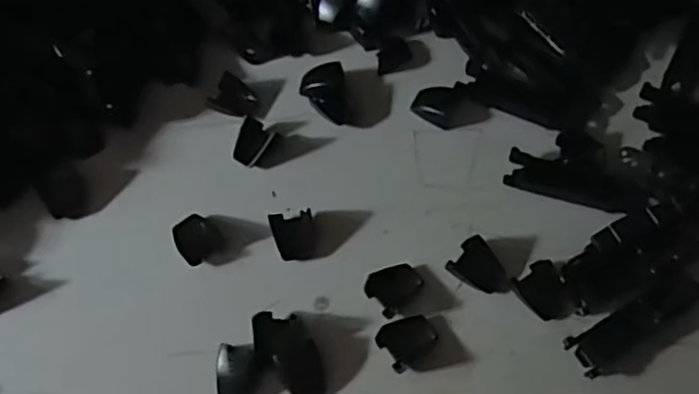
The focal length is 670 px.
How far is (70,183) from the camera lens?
1.081 feet

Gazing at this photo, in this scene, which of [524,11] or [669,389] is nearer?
[669,389]

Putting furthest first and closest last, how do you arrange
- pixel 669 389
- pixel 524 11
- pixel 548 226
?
1. pixel 524 11
2. pixel 548 226
3. pixel 669 389

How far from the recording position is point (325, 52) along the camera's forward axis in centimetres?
35.8

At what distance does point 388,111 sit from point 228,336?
13.5 cm

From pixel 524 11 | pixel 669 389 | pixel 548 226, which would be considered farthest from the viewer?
pixel 524 11

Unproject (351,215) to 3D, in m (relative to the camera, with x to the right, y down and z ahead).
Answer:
(0.001, 0.009, 0.312)

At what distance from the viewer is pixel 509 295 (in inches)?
11.29

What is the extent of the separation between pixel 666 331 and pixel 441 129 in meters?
0.137

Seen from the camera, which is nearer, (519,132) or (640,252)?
(640,252)

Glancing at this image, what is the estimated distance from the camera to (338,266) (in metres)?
0.302

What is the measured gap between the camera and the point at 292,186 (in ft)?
1.053

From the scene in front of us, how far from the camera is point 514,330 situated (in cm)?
28.1

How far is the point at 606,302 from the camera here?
276 millimetres

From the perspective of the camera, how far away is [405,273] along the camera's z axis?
295mm

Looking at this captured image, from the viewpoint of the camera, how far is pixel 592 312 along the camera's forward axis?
0.278 m

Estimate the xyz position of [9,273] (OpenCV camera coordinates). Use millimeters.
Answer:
(-153, 35, 310)

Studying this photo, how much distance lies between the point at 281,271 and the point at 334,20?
0.470ft

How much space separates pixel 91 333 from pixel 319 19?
7.62 inches

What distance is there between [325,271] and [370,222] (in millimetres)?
31

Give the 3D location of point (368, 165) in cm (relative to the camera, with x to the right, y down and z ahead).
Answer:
(0.9, -1.5, 32.4)

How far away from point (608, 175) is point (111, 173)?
23.8cm
